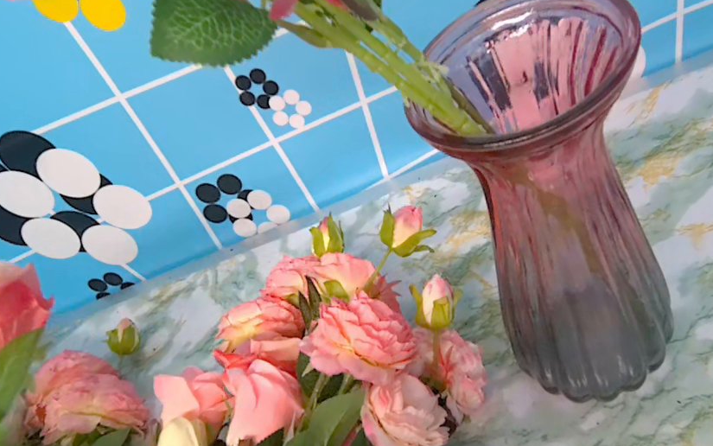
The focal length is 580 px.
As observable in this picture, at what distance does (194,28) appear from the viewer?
6.49 inches

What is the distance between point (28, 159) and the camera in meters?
0.583

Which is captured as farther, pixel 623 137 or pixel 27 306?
pixel 623 137

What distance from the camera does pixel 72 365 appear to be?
51.8 centimetres

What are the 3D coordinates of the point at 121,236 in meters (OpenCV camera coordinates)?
(-0.254, 0.016, 0.651)

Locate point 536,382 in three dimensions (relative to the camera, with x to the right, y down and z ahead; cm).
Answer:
(12.2, 10.1, 37.7)

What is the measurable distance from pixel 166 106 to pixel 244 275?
0.536 ft

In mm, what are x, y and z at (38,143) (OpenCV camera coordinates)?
(-298, -68, 573)

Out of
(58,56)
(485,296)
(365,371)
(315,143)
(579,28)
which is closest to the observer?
(579,28)

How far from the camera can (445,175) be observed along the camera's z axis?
549mm

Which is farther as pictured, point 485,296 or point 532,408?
point 485,296

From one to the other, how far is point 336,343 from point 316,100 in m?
0.282

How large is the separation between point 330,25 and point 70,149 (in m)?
0.467

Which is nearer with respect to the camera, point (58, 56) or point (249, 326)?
point (249, 326)

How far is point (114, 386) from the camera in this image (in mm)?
493

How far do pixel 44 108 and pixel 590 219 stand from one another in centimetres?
49.4

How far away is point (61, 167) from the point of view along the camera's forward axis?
591 millimetres

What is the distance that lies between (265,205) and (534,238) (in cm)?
40.8

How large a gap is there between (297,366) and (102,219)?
0.359m

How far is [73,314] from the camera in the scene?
0.685 meters

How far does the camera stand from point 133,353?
0.573 m

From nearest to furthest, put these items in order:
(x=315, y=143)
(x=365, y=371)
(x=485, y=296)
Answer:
(x=365, y=371) < (x=485, y=296) < (x=315, y=143)

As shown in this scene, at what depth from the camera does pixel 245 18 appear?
171mm
